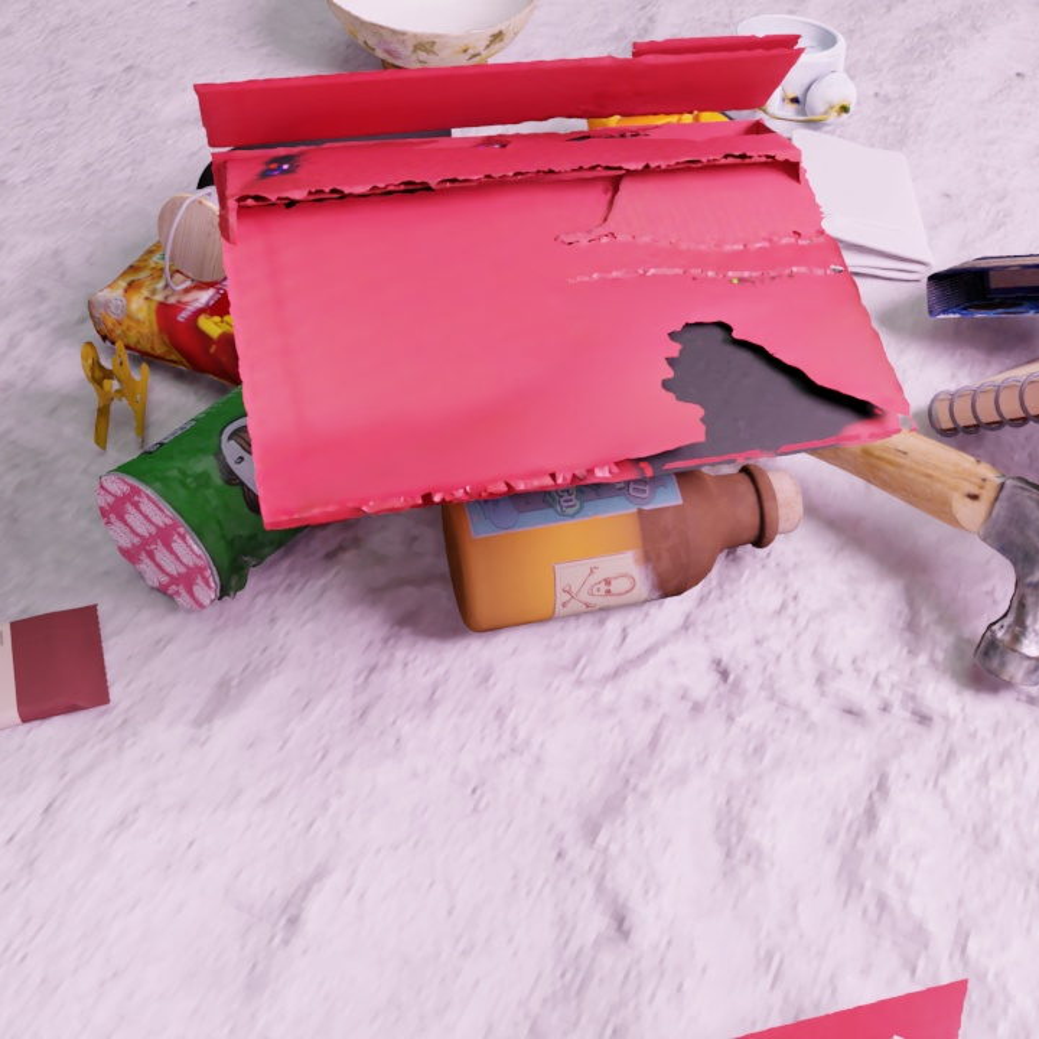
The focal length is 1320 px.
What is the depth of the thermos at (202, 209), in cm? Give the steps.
Edges: (190, 278), (421, 132)
True size parallel to the image plane ~ 14.5 cm
Size in pixels = sqrt((421 - 190)**2 + (278 - 132)**2) = 273 px
Distance from the camera = focal length * true size / size in pixels = 1320 * 14.5 / 273 = 70.1 cm
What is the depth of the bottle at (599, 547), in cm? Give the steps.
Edges: (448, 568), (801, 520)
True size parallel to the image plane ~ 15.8 cm
Size in pixels = sqrt((801 - 448)**2 + (568 - 520)**2) = 356 px
Distance from the camera = focal length * true size / size in pixels = 1320 * 15.8 / 356 = 58.6 cm
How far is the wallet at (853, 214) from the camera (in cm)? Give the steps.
Edges: (792, 131), (923, 279)
True size parallel to the image plane ~ 11.9 cm
Size in pixels = sqrt((923 - 792)**2 + (279 - 131)**2) = 198 px
Distance from the camera = focal length * true size / size in pixels = 1320 * 11.9 / 198 = 79.3 cm
